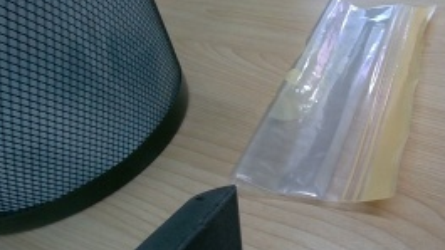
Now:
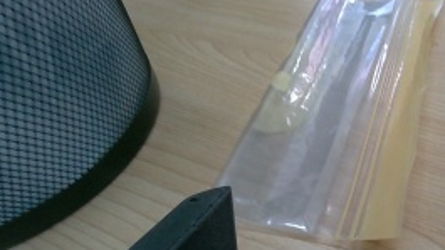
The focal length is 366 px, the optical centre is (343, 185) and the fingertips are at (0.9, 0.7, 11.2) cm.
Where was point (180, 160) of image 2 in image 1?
[207, 144]
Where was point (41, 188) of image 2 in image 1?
[91, 168]
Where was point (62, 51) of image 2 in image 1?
[105, 56]
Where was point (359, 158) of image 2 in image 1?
[360, 139]
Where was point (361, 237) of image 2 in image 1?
[362, 199]
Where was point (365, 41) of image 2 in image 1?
[366, 43]
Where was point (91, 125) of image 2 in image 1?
[133, 116]
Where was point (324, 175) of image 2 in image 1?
[331, 153]
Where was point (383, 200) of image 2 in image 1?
[380, 171]
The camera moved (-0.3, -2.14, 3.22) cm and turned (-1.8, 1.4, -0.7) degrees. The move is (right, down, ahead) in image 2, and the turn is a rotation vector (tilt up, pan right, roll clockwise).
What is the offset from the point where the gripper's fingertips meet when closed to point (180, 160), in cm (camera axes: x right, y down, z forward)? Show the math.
Same point in image 1: (207, 144)
Lens distortion: small
Without the rotation = (207, 144) rotated by (1.8, -1.4, 0.7) degrees = (197, 130)
Parallax in y = 130 − 160 = -30 px
Pixels from centre = 130 − 185 = -55 px
Depth = (focal length × move down − pixels from centre × move ahead) ÷ parallax = (366 × (-2.14) − (-55) × 3.22) ÷ (-30) = (-783.24 − (-177.1)) ÷ (-30) = -606.14 ÷ (-30) = 20.2 cm
Right of the camera = (x − centre x) × depth ÷ focal length = (180 − 343) × 20.2 ÷ 366 = -9.0 cm
Down from the camera = (y − centre y) × depth ÷ focal length = (160 − 185) × 20.2 ÷ 366 = -1.4 cm
From the fingertips = (right, down, depth) − fingertips = (-9.0, -1.4, 20.2) − (0.9, 0.7, 11.2) = (-9.9, -2.1, 9.0) cm
Between the fingers? no
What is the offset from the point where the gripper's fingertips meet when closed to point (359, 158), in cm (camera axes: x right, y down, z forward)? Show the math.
Same point in image 1: (360, 139)
Lens distortion: small
Without the rotation = (360, 139) rotated by (1.8, -1.4, 0.7) degrees = (352, 127)
Parallax in y = 127 − 158 = -31 px
Pixels from centre = 127 − 185 = -58 px
Depth = (focal length × move down − pixels from centre × move ahead) ÷ parallax = (366 × (-2.14) − (-58) × 3.22) ÷ (-31) = (-783.24 − (-186.76)) ÷ (-31) = -596.48 ÷ (-31) = 19.2 cm
Right of the camera = (x − centre x) × depth ÷ focal length = (359 − 343) × 19.2 ÷ 366 = 0.8 cm
Down from the camera = (y − centre y) × depth ÷ focal length = (158 − 185) × 19.2 ÷ 366 = -1.4 cm
From the fingertips = (right, down, depth) − fingertips = (0.8, -1.4, 19.2) − (0.9, 0.7, 11.2) = (-0.1, -2.1, 8.0) cm
Between the fingers? no
